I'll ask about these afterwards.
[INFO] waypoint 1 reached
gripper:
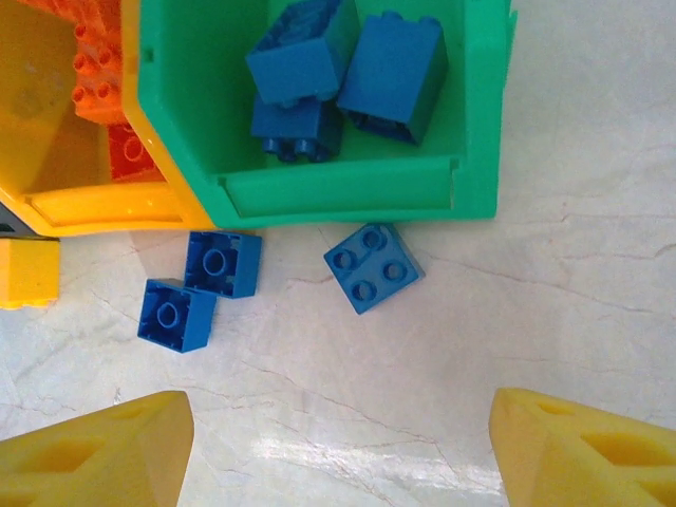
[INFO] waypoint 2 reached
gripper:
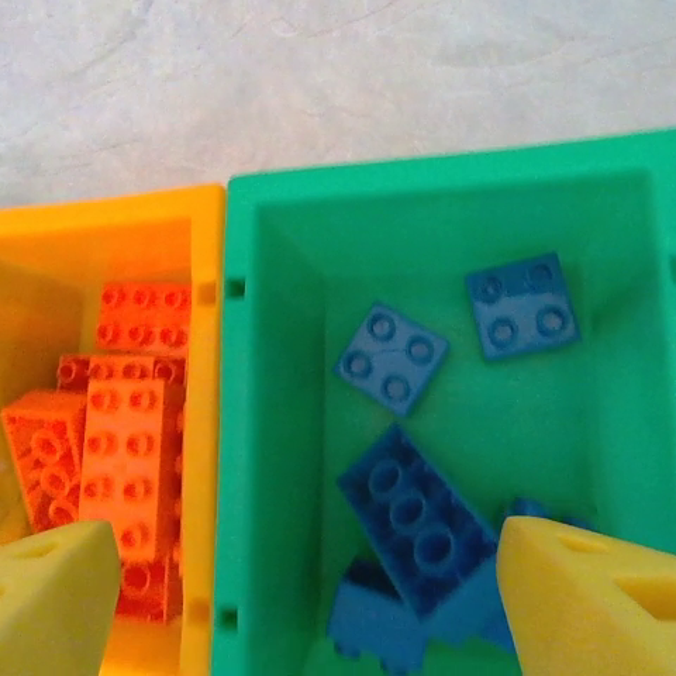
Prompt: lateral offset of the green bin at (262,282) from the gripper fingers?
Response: Left 12 mm

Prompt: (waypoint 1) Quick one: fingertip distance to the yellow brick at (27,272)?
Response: 249 mm

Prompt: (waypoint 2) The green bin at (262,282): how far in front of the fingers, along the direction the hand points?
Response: 84 mm

